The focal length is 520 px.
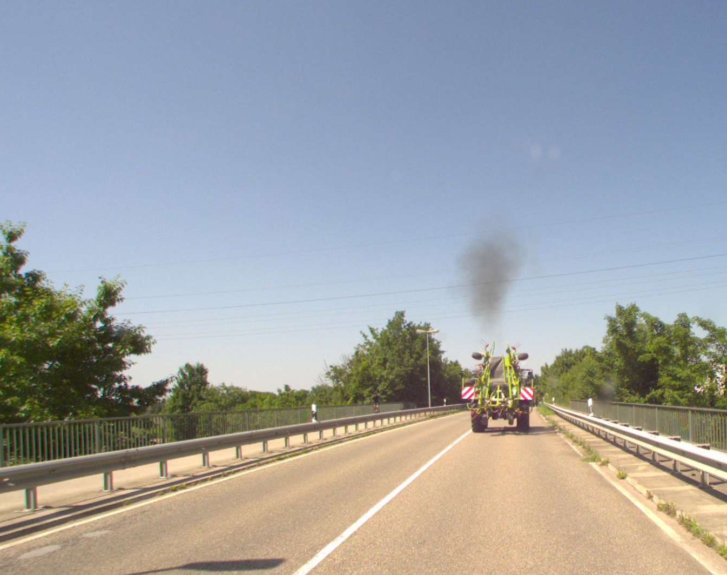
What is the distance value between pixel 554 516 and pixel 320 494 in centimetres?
404

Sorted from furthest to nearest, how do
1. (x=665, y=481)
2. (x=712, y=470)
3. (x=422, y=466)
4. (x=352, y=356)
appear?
(x=352, y=356) → (x=422, y=466) → (x=665, y=481) → (x=712, y=470)

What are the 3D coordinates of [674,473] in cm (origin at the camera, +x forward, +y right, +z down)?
(745, 511, 296)

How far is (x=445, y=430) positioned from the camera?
21797 millimetres

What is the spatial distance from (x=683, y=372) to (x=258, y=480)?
17.3m

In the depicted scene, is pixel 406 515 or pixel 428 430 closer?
pixel 406 515

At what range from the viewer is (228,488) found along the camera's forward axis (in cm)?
949

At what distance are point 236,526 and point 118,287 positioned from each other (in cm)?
1382

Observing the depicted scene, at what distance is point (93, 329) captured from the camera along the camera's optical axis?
19062 millimetres

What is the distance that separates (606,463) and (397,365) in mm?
41982

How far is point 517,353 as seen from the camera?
60.0ft

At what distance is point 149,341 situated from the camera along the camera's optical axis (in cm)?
1983

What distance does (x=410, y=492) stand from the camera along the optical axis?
808cm

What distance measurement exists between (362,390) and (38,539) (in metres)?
43.1

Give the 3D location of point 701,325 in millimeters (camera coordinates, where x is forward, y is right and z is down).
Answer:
(18752, 13532, 1211)

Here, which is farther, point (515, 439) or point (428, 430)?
point (428, 430)

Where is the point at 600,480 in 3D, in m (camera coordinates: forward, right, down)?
(7.91, 3.98, 3.16)

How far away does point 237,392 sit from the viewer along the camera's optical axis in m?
70.6

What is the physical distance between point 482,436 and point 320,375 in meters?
36.9

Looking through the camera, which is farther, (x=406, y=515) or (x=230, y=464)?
(x=230, y=464)

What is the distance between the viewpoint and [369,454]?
13.9 m

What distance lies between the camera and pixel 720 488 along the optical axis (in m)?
6.04

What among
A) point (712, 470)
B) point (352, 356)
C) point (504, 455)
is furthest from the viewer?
point (352, 356)
